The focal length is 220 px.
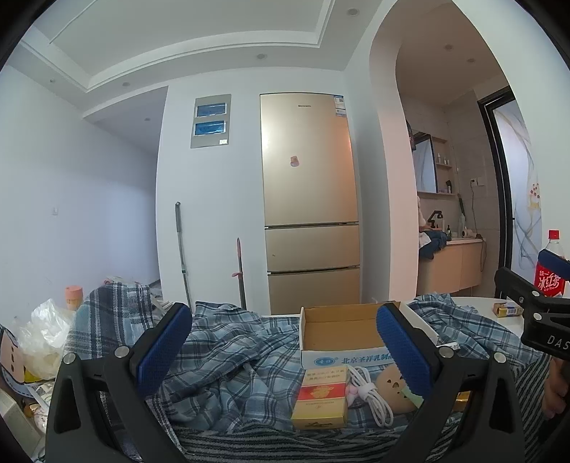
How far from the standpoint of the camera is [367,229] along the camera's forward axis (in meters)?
1.649

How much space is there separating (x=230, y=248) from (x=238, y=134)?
0.929m

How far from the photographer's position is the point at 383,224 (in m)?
1.400

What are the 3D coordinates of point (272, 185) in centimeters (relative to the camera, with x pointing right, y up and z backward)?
(-6.5, 25.0, -117.9)

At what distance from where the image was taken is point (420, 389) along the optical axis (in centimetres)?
5.6

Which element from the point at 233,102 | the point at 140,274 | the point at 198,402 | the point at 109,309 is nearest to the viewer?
the point at 109,309

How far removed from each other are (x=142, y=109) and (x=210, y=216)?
69.52 inches

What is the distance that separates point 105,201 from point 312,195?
109.79 inches

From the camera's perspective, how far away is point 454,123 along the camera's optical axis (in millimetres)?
1672

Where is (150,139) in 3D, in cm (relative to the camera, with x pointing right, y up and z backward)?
(-207.6, 145.4, -277.8)

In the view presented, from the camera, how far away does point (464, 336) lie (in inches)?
11.10

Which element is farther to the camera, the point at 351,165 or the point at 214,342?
the point at 351,165

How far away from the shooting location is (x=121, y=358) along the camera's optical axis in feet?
0.185

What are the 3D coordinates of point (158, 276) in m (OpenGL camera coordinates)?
(-2.276, -0.789, -3.469)

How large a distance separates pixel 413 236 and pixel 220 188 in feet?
4.783

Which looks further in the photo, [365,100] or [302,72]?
[302,72]

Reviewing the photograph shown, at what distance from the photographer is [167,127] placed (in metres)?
1.623

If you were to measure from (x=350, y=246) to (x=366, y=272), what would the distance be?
0.606m

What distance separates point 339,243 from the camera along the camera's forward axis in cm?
120.3

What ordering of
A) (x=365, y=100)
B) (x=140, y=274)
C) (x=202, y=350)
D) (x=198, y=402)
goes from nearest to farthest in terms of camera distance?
(x=198, y=402) → (x=202, y=350) → (x=365, y=100) → (x=140, y=274)

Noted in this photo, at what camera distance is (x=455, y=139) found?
1721 mm

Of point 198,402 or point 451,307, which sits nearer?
point 198,402

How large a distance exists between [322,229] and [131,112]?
8.602 feet
